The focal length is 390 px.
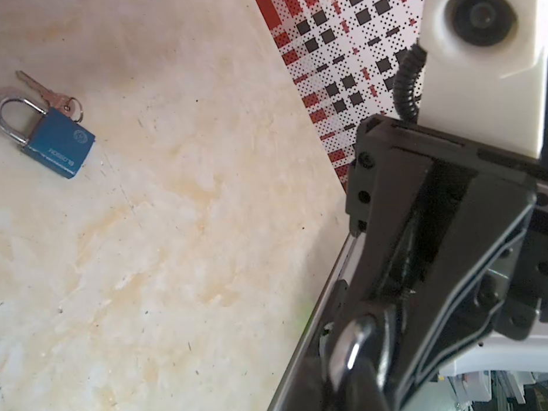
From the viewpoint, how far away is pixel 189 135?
1.380 ft

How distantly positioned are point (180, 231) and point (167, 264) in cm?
3.1

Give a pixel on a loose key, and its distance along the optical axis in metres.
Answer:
(45, 95), 0.315 metres

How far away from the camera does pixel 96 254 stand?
1.056 feet

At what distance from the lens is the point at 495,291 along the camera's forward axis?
0.481 ft

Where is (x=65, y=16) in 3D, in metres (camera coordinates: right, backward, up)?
(-0.169, -0.342, 0.147)

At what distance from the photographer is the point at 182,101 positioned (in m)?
0.424

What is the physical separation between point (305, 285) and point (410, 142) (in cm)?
38.8

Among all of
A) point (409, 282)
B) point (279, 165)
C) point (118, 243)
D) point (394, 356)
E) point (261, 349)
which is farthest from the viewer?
point (279, 165)

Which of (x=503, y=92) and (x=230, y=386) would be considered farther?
(x=230, y=386)

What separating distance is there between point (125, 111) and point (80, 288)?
0.473ft

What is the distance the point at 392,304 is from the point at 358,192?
71 mm

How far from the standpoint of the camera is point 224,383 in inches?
15.31

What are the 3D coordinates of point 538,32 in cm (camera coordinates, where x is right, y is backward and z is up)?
(7.3, -9.5, 4.4)

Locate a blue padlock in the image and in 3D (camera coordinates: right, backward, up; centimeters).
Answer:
[54, 142], at (-15.0, -30.0, 4.3)

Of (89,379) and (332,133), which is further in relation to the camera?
(332,133)

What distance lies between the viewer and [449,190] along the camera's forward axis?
0.147m

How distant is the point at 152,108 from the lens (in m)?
0.391

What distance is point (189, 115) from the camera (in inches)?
16.81
